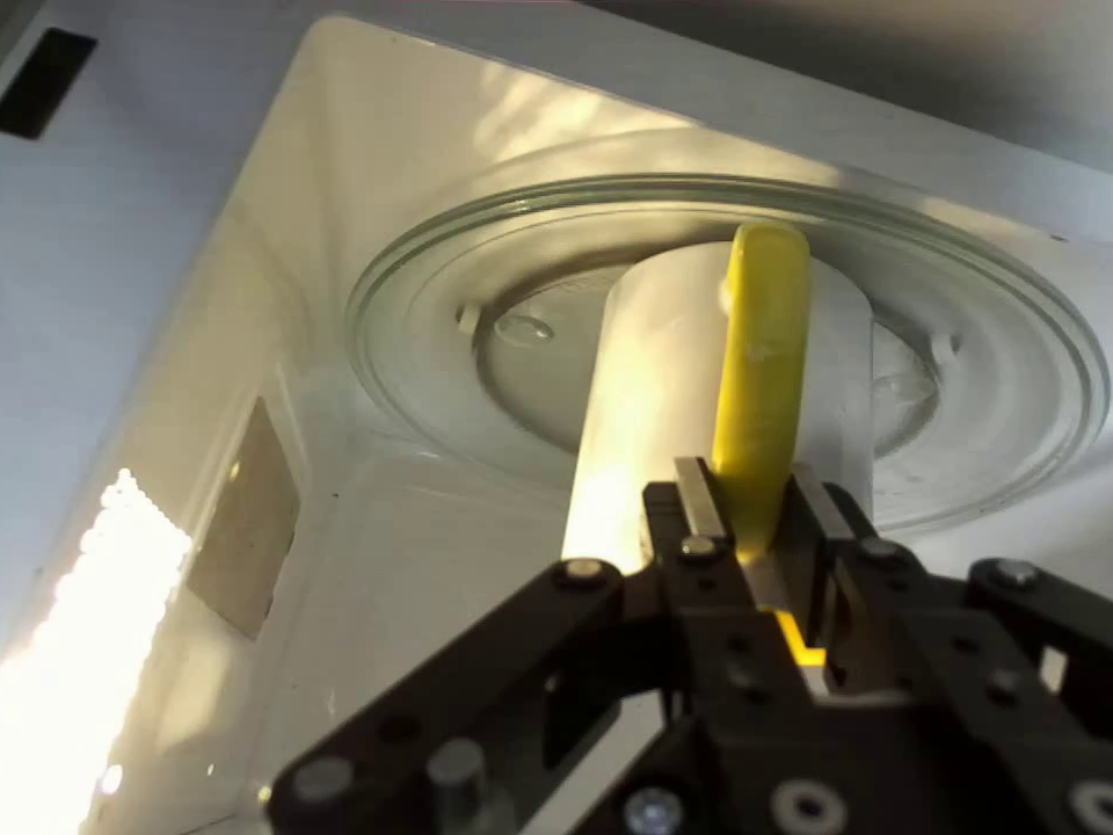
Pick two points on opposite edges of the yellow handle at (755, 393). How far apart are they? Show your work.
True size ≈ 1.6 cm
Opposite edges: (720, 390), (801, 397)
Apparent size = √((801 − 720)² + (397 − 390)²) = 81 px
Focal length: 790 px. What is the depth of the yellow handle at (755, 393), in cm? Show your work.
Depth = focal length × true size / apparent size = 790 × 1.6 / 81 = 15.6 cm
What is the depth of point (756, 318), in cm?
15.7
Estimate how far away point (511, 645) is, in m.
0.10
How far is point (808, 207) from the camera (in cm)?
19.6
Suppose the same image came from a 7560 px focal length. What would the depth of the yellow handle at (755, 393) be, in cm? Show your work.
Depth = focal length × true size / apparent size = 7560 × 1.6 / 81 = 149.3 cm
